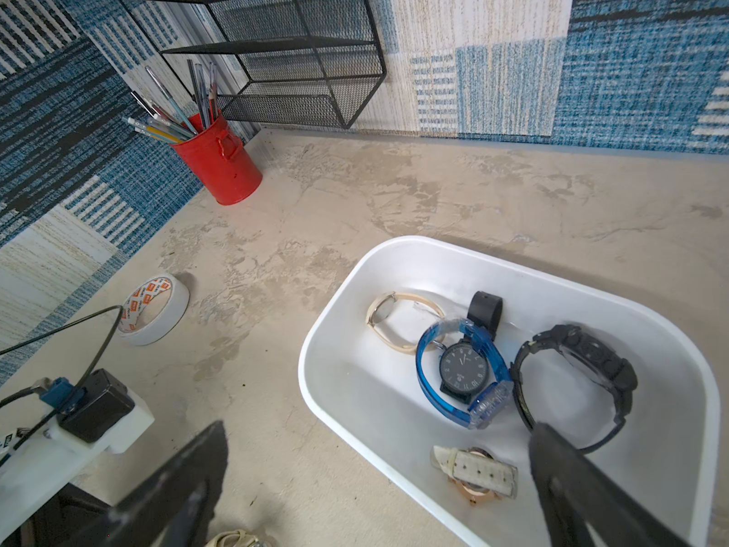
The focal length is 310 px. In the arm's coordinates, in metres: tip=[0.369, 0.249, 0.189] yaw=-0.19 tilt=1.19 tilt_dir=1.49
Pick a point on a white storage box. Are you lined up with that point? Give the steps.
White storage box: pixel (325, 322)
Going straight down, the gripper lands at: (432, 495)
Error right in the picture ≈ -0.080 m
Error up in the picture ≈ 0.118 m
Picture right, in the arm's axes = (cos(yaw), sin(yaw)) = (cos(-0.19), sin(-0.19)) = (0.982, -0.189)
Picture up, in the arm's axes = (-sin(yaw), cos(yaw)) = (0.189, 0.982)
Move = error right × picture right + error up × picture up = -0.080 × (0.982, -0.189) + 0.118 × (0.189, 0.982) = (-0.056, 0.131) m
Target = tip + move = (0.369, 0.249) + (-0.056, 0.131) = (0.313, 0.380) m
Distance to move = √((-0.056)² + 0.131²) = 0.142 m
Lined up (within 0.02 m)? 0.142 ≥ 0.02, so no
